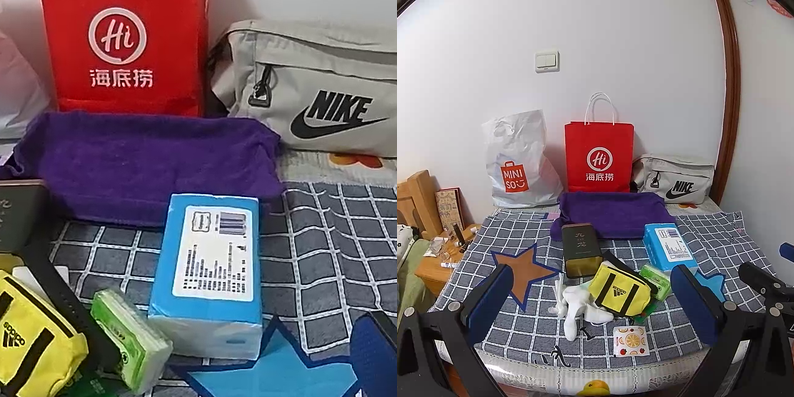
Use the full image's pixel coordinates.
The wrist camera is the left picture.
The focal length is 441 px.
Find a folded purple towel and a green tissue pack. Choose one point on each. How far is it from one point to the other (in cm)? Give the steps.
Folded purple towel: at (151, 161), depth ≈ 61.0 cm
Green tissue pack: at (133, 340), depth ≈ 31.2 cm
Difference in the image plane ≈ 14.8 cm
Depth difference = 61.0 - 31.2 = 29.8 cm
Straight-line distance = √(difference in the image plane² + depth difference²) = √(14.8² + 29.8²) = 33.3 cm
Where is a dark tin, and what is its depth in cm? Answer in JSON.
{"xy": [4, 229], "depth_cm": 40.1}
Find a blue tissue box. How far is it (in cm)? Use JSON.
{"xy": [215, 265], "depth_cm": 36.7}
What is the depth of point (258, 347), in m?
0.338
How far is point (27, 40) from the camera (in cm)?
74.2
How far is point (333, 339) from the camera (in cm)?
35.0
